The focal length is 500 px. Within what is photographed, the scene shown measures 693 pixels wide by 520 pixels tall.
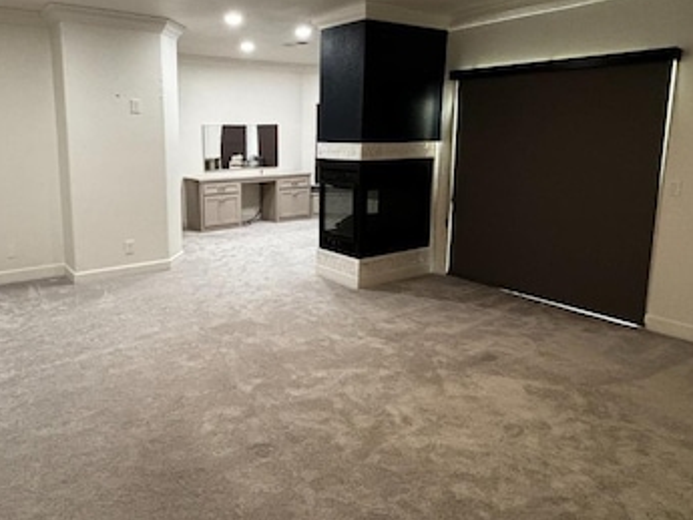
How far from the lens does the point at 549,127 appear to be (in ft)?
15.8

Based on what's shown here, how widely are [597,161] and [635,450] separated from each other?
2.59m

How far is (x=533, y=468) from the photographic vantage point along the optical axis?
8.57ft

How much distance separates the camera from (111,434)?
2518 millimetres

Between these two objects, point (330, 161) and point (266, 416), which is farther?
point (330, 161)

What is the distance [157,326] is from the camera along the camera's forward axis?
3.90 meters

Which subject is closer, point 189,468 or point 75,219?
point 189,468

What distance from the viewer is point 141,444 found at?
2.47 metres

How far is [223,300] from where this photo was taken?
4566 mm

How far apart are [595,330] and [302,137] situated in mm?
5882

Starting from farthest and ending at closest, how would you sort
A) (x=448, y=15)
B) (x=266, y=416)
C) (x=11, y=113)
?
1. (x=448, y=15)
2. (x=11, y=113)
3. (x=266, y=416)

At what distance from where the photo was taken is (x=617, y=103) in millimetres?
4430

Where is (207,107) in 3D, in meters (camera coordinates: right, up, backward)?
(-2.21, 2.40, -7.40)

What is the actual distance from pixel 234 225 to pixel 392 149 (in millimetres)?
3530

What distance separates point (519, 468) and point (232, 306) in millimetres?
2635

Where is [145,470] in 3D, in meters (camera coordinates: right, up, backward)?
(-0.95, -0.97, -2.29)

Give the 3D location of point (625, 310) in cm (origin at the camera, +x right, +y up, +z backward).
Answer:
(220, -37, -462)

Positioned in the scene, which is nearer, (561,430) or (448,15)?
(561,430)

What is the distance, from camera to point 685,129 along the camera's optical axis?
416 cm

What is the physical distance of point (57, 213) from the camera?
16.1 ft

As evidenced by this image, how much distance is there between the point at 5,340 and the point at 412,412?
2.94m

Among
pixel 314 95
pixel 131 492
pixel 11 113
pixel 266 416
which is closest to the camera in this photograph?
pixel 131 492

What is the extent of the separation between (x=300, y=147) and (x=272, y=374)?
6.30 meters
